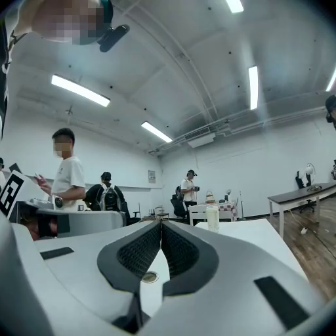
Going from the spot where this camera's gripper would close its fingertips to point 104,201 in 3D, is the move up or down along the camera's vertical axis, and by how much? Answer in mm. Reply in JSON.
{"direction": "down", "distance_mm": 485}

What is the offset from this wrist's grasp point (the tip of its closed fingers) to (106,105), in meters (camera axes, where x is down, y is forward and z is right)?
(-1.335, 1.484, -1.209)

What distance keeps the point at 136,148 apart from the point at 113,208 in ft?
9.398

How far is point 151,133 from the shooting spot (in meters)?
3.489

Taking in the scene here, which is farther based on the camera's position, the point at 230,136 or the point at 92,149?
the point at 230,136

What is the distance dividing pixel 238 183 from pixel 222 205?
5.594 feet

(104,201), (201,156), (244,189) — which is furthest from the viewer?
(201,156)

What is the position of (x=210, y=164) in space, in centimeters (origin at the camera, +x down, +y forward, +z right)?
(-16.3, 360.6, 160.8)

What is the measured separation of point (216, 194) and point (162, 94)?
11.685 feet

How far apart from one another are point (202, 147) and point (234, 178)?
5.586 feet

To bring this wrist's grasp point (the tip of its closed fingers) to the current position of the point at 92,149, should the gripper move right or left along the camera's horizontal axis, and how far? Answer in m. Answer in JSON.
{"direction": "left", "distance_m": 2.230}

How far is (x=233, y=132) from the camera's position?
111.39 inches

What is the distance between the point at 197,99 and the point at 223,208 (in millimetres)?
2810

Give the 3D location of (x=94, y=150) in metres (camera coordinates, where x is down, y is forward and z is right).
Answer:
(-0.555, 2.510, -2.193)

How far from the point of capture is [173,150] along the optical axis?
4.684m

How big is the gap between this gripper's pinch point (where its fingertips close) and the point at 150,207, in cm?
408.7

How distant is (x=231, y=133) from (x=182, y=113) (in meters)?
1.750

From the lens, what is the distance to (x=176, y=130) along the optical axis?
140.94 inches

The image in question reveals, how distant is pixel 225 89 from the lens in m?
2.162

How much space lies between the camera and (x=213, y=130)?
10.306 ft

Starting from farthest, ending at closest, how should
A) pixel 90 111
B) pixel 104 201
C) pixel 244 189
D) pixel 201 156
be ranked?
pixel 201 156
pixel 244 189
pixel 90 111
pixel 104 201

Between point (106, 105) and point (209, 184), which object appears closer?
point (106, 105)

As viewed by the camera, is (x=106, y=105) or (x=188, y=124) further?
(x=188, y=124)

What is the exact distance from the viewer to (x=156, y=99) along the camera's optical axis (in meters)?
2.292

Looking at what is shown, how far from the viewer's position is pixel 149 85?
1.896 m

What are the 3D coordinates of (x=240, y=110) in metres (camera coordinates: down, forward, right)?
(-2.068, 2.815, 2.609)

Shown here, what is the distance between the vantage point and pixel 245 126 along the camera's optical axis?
2506mm
